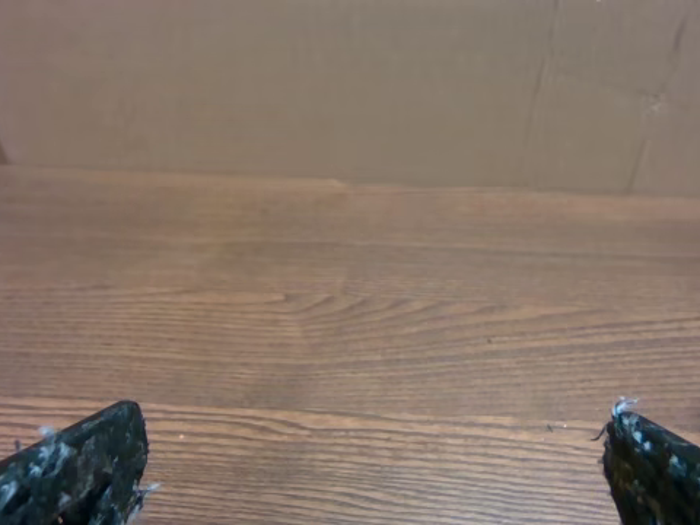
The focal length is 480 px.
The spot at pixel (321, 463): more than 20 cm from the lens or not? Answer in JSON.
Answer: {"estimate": true}
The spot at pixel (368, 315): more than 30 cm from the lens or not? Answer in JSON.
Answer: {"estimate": true}
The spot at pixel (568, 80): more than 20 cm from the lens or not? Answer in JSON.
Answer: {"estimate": true}
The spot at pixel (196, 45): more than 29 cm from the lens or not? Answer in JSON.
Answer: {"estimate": true}
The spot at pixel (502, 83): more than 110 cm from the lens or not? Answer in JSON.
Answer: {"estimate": false}
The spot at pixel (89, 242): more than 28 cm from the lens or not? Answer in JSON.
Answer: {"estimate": true}
